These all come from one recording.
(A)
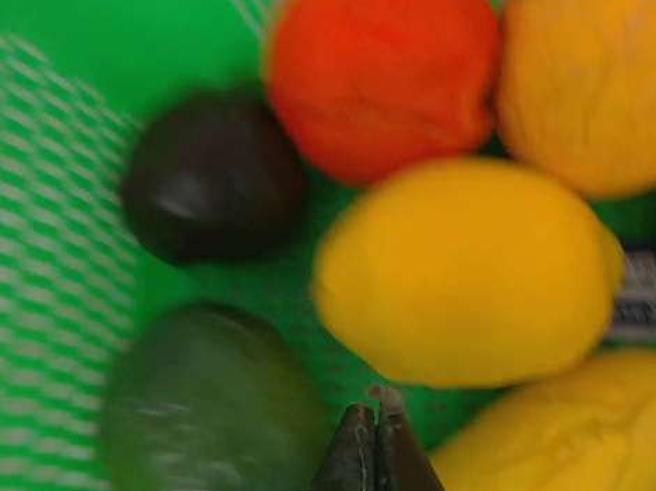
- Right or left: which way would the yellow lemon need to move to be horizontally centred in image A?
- Left
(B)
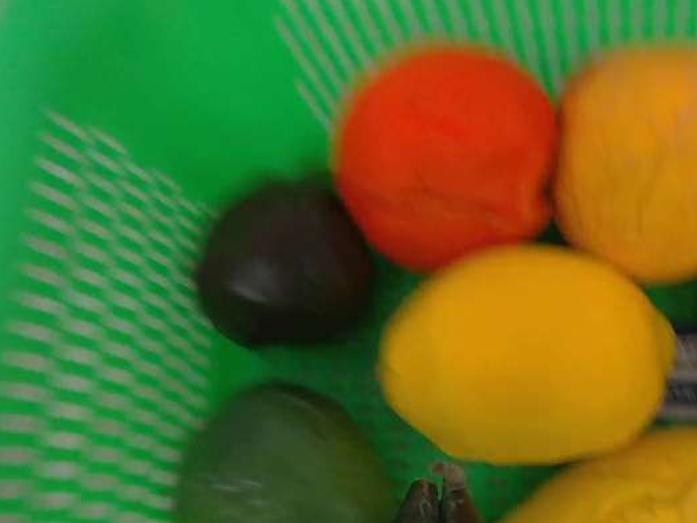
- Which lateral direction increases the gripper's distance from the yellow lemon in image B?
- Left
